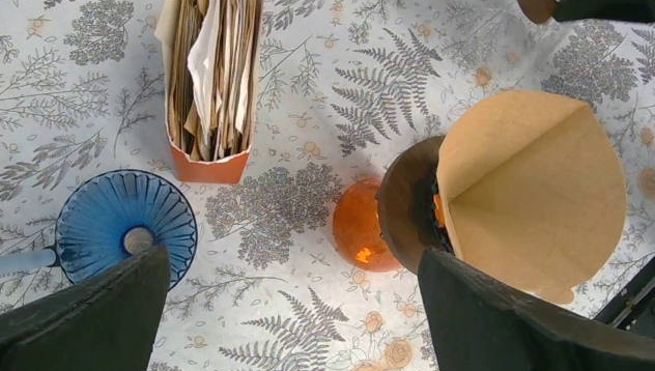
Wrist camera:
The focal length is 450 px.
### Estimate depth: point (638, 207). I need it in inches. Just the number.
20.8

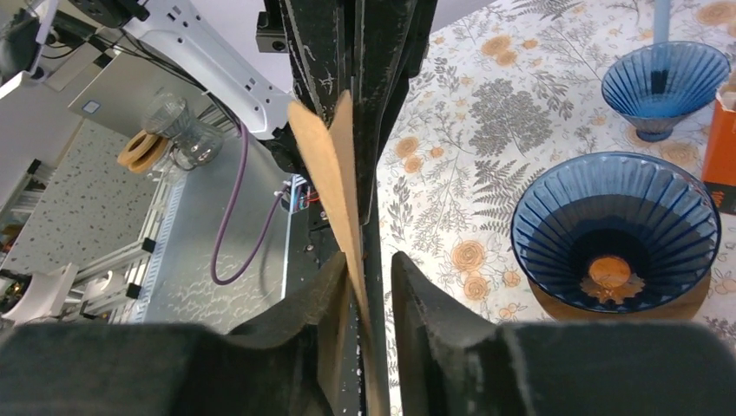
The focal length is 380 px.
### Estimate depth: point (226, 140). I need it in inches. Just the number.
35.2

